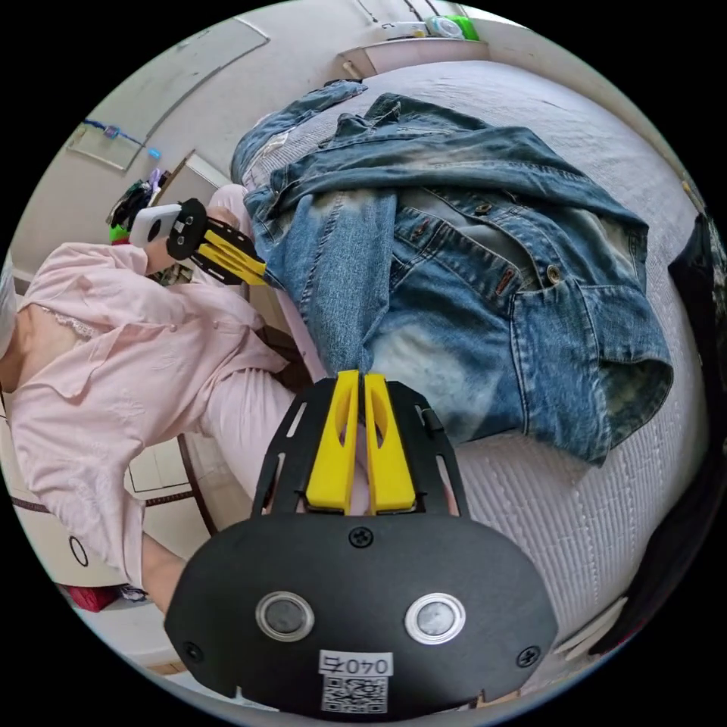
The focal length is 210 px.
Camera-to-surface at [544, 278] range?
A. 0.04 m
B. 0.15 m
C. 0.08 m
B.
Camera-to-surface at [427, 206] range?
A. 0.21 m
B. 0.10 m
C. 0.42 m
A.
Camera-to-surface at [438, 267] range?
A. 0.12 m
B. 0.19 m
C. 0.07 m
B.
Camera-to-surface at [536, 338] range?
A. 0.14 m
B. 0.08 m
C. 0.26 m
A.
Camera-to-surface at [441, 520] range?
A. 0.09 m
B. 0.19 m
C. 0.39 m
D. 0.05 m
D.
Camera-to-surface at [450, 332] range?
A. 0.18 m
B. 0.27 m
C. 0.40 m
A.
